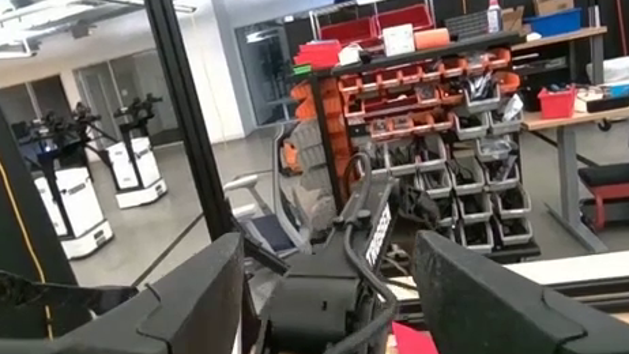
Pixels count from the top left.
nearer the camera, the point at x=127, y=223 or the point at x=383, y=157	the point at x=383, y=157
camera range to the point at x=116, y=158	499 cm
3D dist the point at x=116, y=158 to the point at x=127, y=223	85 cm
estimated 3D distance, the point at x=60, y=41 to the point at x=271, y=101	260 cm
